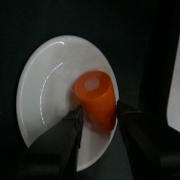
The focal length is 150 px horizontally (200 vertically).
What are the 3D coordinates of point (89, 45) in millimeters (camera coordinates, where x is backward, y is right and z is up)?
(-151, 0, 33)

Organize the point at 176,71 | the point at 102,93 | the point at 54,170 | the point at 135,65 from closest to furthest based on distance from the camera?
the point at 54,170 < the point at 102,93 < the point at 176,71 < the point at 135,65

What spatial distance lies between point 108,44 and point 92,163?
9.4 centimetres

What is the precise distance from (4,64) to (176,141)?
0.457 feet

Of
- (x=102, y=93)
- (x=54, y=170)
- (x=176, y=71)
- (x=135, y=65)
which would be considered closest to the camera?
(x=54, y=170)

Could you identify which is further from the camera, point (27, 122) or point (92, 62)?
point (92, 62)

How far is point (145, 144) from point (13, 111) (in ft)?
0.365

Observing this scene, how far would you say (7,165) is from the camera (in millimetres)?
130

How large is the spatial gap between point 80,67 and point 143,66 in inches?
2.95

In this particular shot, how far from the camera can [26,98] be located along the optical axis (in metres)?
0.133

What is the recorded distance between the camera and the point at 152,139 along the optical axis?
81mm

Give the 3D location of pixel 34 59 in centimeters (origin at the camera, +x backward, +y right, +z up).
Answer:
(-13.4, -5.0, 2.0)

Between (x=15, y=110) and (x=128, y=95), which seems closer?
(x=15, y=110)

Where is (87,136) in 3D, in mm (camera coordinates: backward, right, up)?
(-148, -2, -34)

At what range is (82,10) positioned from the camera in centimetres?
15.9

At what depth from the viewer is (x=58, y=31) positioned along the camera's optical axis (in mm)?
151

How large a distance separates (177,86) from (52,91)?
12.3cm

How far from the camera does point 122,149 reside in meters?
0.161

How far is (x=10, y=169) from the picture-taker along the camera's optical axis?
13.0 centimetres

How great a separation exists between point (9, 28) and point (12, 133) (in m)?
0.071

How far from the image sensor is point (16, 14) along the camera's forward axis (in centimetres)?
14.1

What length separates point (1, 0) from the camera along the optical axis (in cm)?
13.8
